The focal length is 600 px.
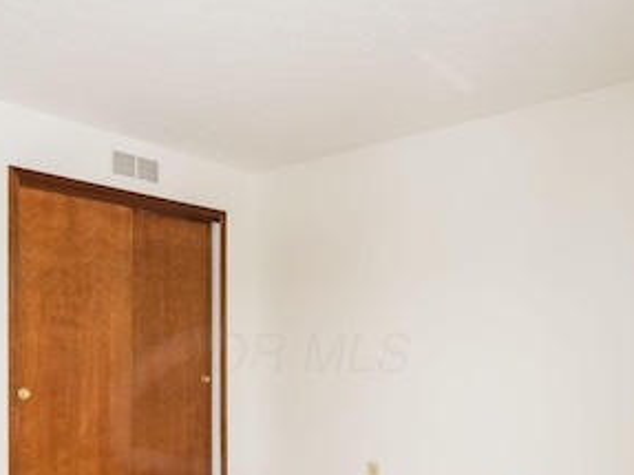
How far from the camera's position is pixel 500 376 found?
336 cm

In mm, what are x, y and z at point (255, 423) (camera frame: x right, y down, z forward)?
(-476, 1421, 4399)

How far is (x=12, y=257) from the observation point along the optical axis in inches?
122

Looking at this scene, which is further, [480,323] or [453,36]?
[480,323]

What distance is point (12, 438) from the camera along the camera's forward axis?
294 cm

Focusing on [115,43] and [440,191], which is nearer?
[115,43]

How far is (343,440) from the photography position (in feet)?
12.9

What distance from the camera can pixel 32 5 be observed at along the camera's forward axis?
2383 mm

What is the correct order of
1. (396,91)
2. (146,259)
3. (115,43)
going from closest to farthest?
(115,43), (396,91), (146,259)

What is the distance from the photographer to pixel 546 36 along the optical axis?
9.04ft

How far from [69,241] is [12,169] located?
49cm

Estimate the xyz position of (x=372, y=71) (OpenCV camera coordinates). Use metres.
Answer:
(0.24, -0.73, 3.03)

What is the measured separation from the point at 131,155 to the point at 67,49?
1171mm

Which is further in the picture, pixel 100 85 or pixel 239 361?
pixel 239 361

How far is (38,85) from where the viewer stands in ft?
10.0

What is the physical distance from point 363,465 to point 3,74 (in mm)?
3004

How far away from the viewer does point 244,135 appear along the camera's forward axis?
3.87 m

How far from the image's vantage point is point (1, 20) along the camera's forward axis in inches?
97.4

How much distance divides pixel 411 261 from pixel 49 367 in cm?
224

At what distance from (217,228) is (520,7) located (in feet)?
8.31

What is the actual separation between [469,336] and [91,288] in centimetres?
224

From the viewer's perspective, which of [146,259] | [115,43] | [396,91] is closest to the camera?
[115,43]

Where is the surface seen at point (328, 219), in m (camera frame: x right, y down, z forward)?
(0.06, -0.09, 4.27)
